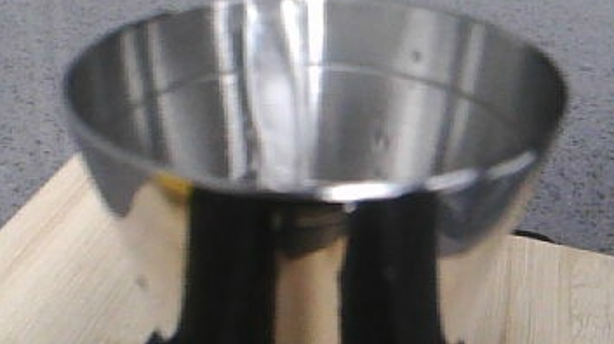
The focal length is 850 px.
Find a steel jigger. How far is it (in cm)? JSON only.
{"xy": [313, 301], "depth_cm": 7.0}
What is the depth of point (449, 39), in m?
0.098
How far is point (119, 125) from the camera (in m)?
0.092
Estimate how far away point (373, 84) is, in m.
0.105
